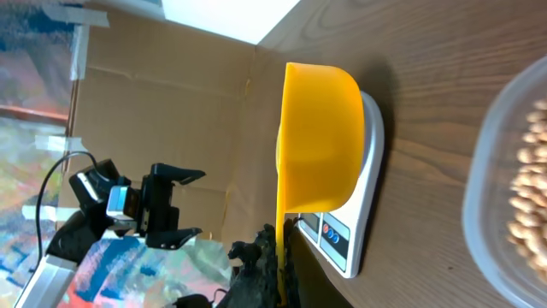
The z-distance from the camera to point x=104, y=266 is 108 centimeters.
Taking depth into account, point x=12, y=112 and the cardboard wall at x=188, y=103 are 58 centimeters apart.
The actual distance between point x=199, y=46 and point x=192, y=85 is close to 15 centimeters.
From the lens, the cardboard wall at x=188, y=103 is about 108 centimeters away.
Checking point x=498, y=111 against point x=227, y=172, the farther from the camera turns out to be point x=227, y=172.
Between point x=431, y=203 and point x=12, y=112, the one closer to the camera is point x=431, y=203.
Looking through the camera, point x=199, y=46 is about 106 centimeters away.
